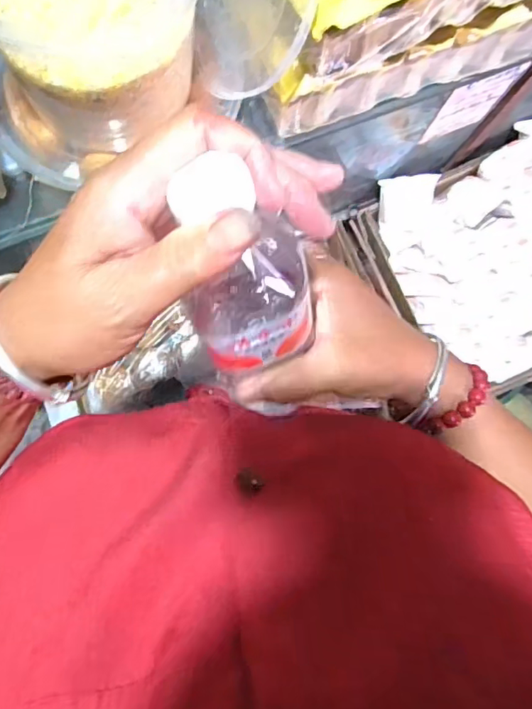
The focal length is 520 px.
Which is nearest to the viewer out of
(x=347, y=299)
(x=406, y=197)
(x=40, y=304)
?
(x=40, y=304)

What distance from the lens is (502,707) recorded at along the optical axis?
184 mm

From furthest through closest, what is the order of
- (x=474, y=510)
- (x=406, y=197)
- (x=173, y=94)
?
(x=406, y=197) > (x=173, y=94) > (x=474, y=510)

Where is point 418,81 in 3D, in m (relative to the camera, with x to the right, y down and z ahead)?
(0.152, -0.275, 0.510)

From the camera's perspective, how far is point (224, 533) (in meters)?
0.225

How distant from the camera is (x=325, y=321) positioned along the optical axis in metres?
0.305

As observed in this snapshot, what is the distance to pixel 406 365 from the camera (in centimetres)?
31.1

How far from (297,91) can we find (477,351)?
1.662ft

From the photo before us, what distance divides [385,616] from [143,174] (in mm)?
182

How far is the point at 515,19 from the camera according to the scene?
470 millimetres

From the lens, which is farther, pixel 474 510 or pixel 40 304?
pixel 474 510

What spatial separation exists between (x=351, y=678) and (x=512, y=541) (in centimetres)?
11.2

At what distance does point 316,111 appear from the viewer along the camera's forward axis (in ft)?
1.606

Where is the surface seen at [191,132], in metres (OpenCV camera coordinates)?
(-0.027, -0.081, 0.181)

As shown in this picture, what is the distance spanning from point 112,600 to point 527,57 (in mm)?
630

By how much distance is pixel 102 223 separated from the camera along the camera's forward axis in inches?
7.09

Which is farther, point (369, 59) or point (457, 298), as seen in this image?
point (457, 298)

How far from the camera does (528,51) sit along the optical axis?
0.532 metres

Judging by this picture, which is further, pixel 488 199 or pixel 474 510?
pixel 488 199

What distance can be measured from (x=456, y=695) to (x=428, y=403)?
0.524ft

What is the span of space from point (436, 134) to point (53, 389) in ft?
2.051

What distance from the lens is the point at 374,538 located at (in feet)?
0.767

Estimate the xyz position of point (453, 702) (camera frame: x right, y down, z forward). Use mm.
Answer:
(57, 107, 183)
